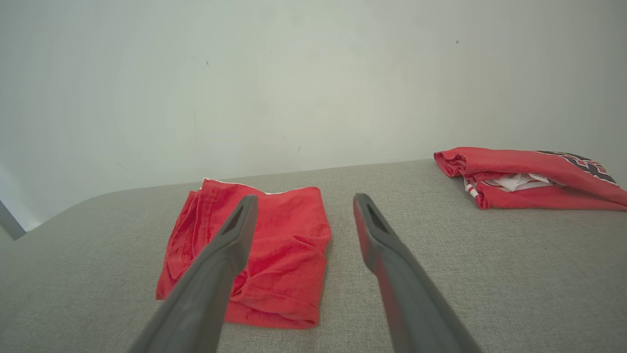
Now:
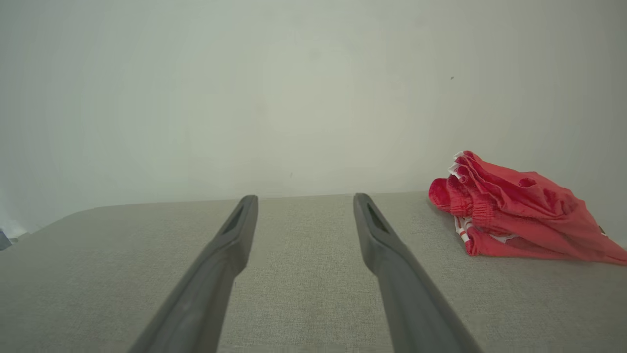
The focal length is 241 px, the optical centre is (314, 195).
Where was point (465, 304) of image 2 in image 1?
[478, 250]
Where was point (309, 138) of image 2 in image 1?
[314, 112]
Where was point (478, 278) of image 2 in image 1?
[490, 228]
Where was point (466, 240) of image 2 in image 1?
[475, 195]
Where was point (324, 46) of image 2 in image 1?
[325, 15]
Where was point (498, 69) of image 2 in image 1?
[504, 29]
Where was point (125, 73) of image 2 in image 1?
[126, 56]
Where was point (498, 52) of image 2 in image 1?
[504, 12]
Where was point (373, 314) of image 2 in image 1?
hidden
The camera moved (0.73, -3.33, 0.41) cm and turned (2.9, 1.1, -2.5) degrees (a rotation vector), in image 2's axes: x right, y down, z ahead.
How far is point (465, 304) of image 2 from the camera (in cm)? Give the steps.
Same point in image 1: (478, 250)
Lens distortion: small
With the camera's turn undone = (478, 250) rotated by (-2.9, -1.1, 2.5) degrees = (471, 269)
Shift in y = 269 - 304 = -35 px
Pixels from centre = 269 - 195 = 74 px
Depth = (focal length × move down - pixels from centre × move ahead) / shift = (241 × (-3.33) - 74 × 0.41) / (-35) = (-802.53 - 30.34) / (-35) = -832.87 / (-35) = 23.8 cm
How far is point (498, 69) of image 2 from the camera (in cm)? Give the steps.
Same point in image 1: (504, 29)
Lens distortion: too large to triangulate
Depth ≈ 50.2 cm
